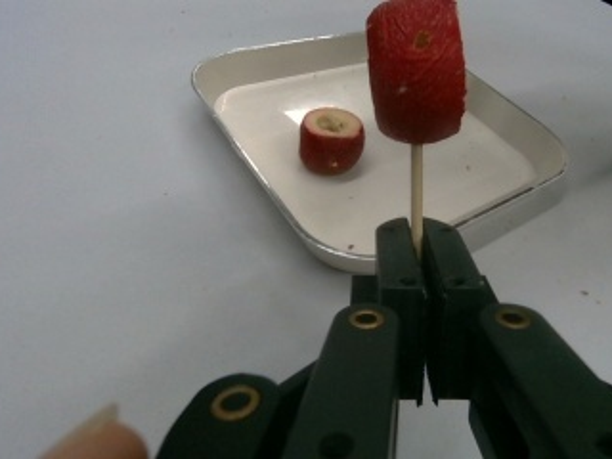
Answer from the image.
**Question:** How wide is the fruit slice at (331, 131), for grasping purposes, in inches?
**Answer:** 1.1 in

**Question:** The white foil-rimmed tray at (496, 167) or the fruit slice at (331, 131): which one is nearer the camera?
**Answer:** The fruit slice

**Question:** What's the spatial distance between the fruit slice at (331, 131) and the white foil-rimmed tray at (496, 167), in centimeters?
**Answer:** 8.9 cm

